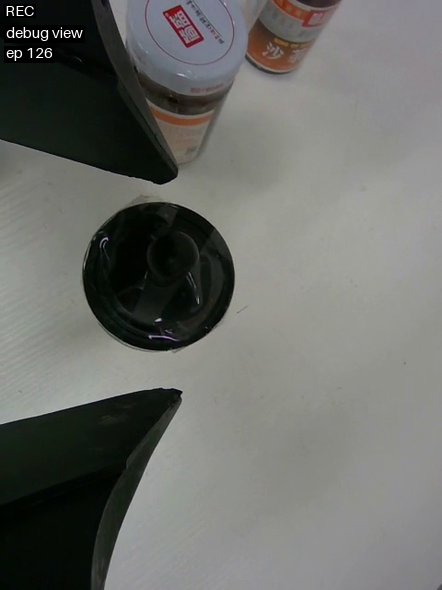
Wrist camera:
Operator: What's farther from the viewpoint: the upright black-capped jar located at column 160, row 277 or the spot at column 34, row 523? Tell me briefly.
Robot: The upright black-capped jar located at column 160, row 277, I'd say.
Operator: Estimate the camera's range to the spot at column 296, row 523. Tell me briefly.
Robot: Roughly 262 millimetres.
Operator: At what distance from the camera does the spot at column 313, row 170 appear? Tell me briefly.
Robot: Approximately 295 millimetres.
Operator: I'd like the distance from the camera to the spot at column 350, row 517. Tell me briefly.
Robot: Roughly 273 millimetres.
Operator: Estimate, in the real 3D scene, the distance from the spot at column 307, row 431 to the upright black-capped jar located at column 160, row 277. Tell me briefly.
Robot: Roughly 195 millimetres in a straight line.
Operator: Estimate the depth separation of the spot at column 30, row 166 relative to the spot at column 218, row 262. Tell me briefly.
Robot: Just about 92 millimetres.
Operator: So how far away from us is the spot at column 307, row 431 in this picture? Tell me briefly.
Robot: 271 millimetres from the camera.
